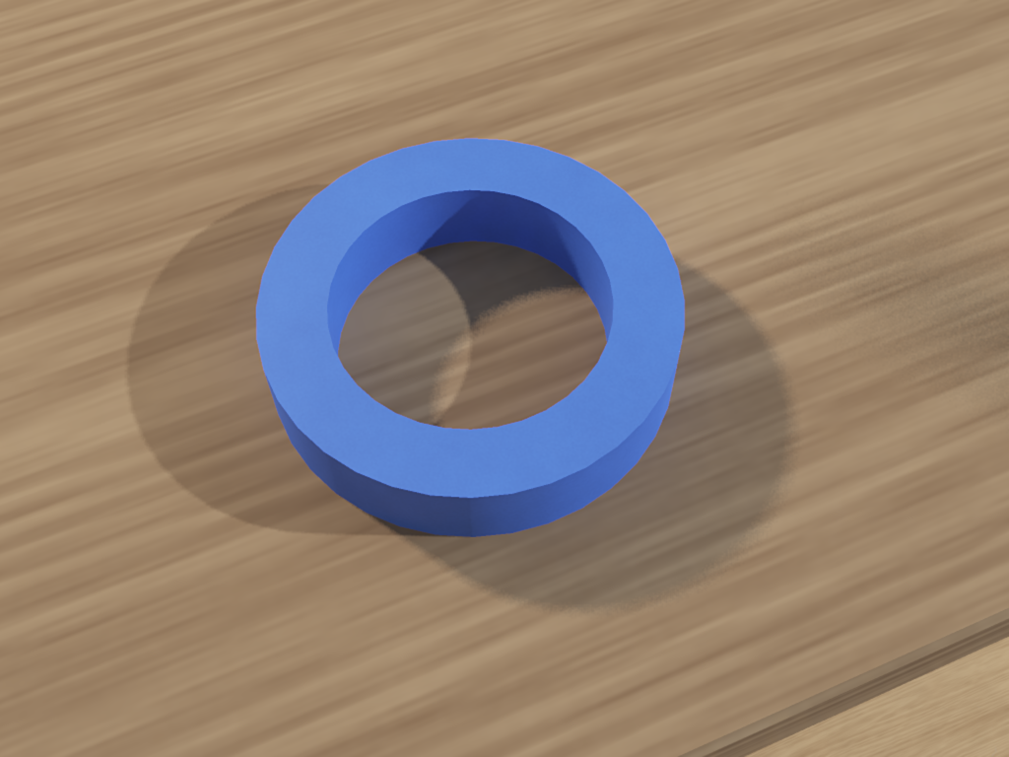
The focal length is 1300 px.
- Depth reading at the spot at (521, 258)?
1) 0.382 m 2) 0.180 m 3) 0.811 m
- 1
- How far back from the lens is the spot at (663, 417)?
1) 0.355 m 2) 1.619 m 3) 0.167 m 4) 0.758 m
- 1
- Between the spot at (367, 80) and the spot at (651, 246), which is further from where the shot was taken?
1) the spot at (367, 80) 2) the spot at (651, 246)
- 1
